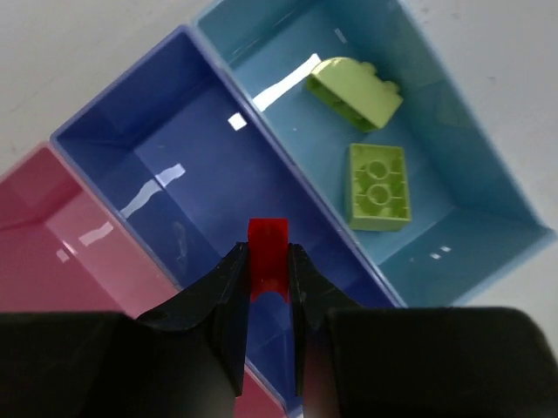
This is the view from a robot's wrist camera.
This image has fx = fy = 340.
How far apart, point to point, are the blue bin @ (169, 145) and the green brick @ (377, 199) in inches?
about 5.0 inches
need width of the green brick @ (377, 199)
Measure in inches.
about 1.4 inches
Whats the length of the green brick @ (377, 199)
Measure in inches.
about 2.0 inches
